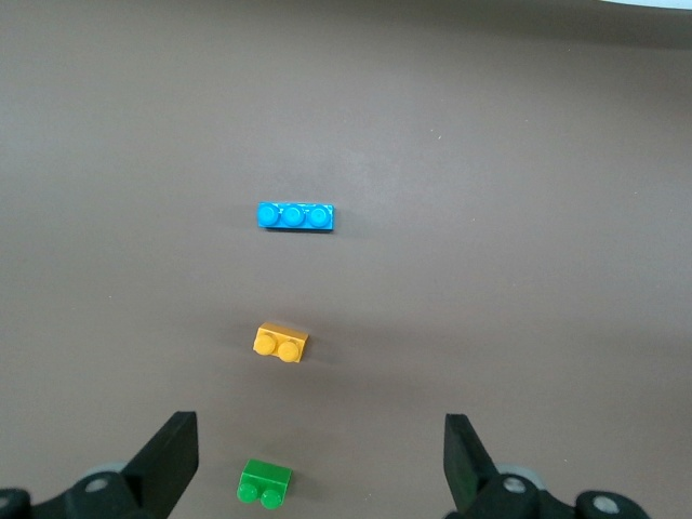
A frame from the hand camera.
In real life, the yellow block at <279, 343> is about 6.6 cm long.
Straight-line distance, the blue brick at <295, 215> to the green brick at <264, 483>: 35.4 cm.
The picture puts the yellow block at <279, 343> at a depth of 53.4 cm.
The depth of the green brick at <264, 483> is 54.9 cm.
